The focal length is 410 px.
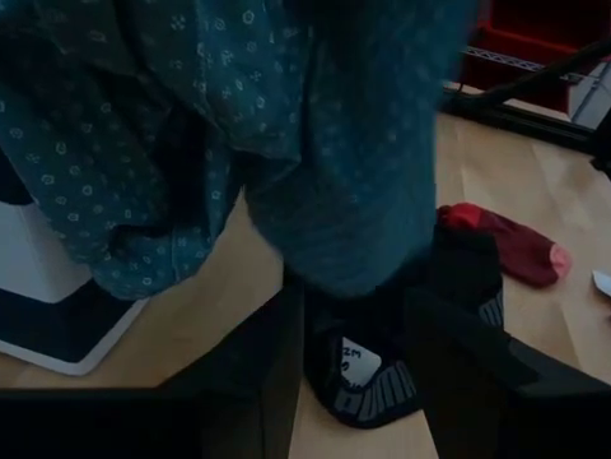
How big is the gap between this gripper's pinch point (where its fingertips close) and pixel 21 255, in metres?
0.144

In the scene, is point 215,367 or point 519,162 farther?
point 519,162

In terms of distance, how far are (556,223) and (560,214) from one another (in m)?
0.027

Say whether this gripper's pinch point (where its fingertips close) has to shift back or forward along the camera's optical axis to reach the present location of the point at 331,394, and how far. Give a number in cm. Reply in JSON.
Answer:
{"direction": "forward", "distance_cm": 16.2}

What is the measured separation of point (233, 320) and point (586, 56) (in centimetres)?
66.8

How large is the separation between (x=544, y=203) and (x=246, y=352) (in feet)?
1.853

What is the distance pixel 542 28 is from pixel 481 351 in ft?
7.181

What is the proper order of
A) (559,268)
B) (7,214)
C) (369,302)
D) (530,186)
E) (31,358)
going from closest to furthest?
(7,214)
(31,358)
(369,302)
(559,268)
(530,186)

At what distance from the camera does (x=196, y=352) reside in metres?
0.284

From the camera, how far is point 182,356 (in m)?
0.281

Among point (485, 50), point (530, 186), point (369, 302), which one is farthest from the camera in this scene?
point (485, 50)

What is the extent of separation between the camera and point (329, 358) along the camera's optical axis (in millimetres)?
288

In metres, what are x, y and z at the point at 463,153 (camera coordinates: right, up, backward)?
(0.233, 0.111, -0.597)

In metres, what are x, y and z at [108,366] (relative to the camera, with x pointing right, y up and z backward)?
(-0.126, -0.088, -0.267)

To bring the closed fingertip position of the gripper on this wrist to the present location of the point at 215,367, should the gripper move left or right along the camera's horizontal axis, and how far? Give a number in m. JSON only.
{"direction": "left", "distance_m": 0.027}

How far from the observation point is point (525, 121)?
70.0 cm

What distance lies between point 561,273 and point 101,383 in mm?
421

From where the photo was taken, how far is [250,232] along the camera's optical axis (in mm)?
388

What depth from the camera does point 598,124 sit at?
2.221 feet

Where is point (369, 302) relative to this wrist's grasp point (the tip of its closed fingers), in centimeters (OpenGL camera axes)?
(3.6, -3.6, -20.7)

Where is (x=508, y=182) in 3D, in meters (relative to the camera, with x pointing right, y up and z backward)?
(0.278, 0.063, -0.553)

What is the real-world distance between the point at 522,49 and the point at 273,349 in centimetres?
205.7

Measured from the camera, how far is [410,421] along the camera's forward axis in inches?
10.71

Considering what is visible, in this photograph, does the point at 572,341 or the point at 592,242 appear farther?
the point at 592,242

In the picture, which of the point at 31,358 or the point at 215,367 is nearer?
the point at 215,367

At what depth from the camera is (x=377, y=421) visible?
0.871ft

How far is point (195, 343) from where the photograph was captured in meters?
0.289
